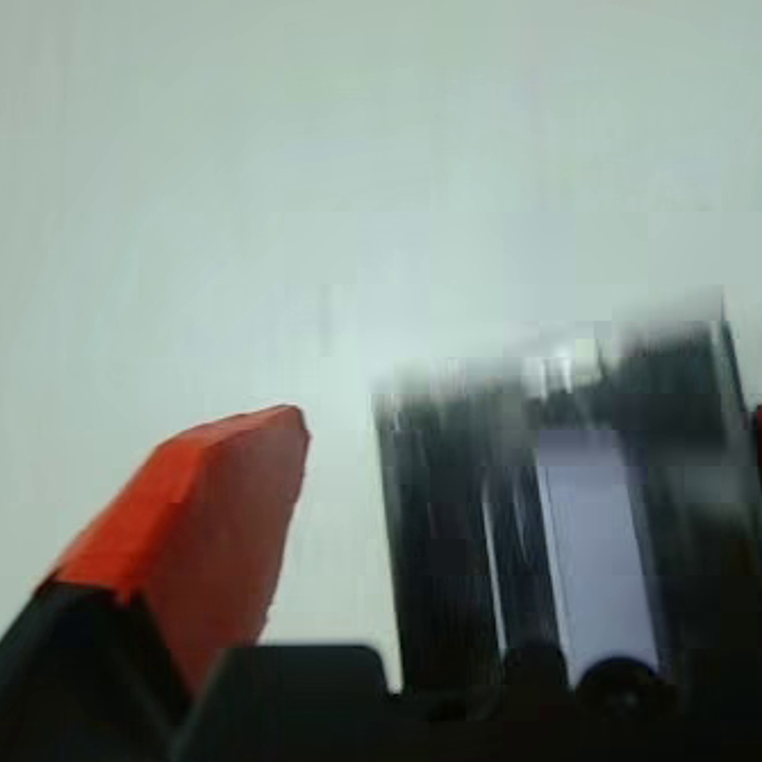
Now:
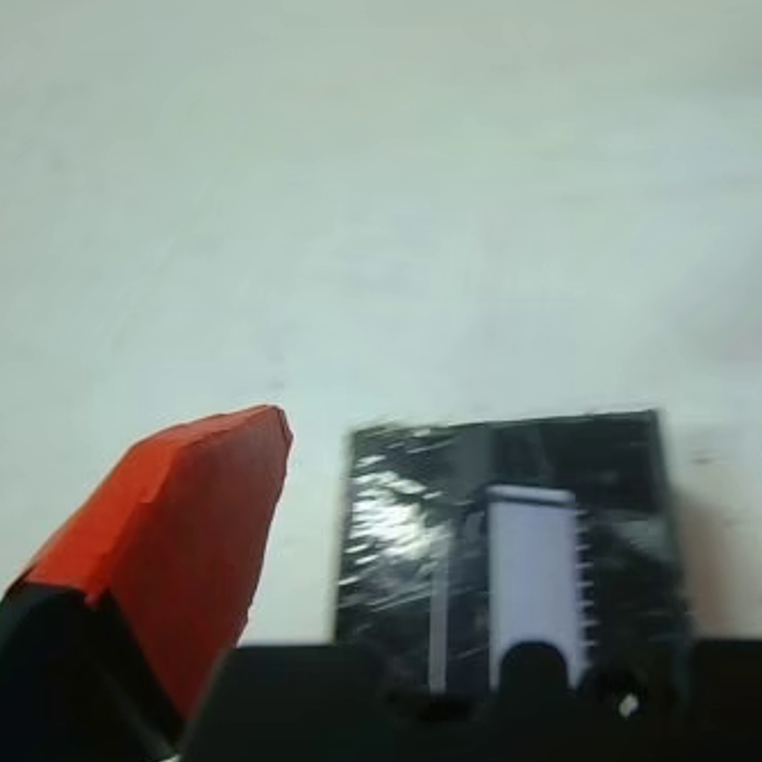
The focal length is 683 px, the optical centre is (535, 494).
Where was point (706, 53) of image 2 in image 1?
out of view
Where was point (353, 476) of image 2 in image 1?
moved
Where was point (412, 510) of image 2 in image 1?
moved
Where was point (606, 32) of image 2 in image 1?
out of view
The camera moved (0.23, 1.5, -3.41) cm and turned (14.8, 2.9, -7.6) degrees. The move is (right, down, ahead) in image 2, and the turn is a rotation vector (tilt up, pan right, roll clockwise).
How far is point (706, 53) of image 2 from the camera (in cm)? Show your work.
Match in image 1: out of view, so can't triangulate
Depth by eye ≈ 18.8 cm
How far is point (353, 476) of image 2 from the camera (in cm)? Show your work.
Match in image 1: it moved, so can't triangulate
Depth by eye ≈ 11.7 cm
